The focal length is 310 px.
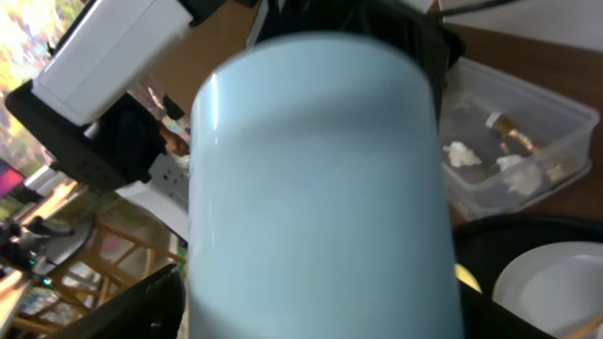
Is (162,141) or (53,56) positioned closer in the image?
(53,56)

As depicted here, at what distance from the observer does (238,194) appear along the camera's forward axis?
0.237 ft

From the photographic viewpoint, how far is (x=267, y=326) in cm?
6.4

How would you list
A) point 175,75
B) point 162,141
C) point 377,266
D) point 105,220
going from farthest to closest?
point 105,220 > point 175,75 > point 162,141 > point 377,266

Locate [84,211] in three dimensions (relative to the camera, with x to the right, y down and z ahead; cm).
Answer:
(-125.8, 24.8, 177.7)

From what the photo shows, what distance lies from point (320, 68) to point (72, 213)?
6.947 ft

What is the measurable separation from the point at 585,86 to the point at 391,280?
2.348 feet

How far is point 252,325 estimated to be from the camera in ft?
0.215

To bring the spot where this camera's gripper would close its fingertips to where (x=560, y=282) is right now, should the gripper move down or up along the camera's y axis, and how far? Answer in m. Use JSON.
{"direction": "down", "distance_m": 0.104}

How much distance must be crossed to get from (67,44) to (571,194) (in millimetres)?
629

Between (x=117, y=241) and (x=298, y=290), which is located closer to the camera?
(x=298, y=290)

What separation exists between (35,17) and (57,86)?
234.6 centimetres

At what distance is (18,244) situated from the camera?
4.218 feet

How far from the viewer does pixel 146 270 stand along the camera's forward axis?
6.724ft

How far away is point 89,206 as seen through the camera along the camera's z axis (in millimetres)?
1798

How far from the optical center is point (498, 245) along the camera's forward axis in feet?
1.441

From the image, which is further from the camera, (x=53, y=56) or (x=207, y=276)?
(x=53, y=56)

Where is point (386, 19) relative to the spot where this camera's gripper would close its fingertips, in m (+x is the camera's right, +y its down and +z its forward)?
(0.034, -0.092, 0.021)

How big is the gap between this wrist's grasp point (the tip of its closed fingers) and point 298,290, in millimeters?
32

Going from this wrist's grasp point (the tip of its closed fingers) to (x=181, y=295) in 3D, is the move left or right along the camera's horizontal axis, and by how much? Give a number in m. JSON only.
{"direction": "left", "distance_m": 0.036}

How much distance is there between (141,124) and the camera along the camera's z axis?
1.188ft

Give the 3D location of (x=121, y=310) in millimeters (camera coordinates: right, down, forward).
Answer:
(-38, 30, 65)

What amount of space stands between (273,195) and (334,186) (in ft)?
0.045

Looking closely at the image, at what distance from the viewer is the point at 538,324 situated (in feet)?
1.175

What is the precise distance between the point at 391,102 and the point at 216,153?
0.045 meters

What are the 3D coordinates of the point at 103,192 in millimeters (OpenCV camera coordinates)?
(-230, 28, 357)

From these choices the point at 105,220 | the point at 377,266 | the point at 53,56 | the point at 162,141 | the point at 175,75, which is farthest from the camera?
the point at 105,220
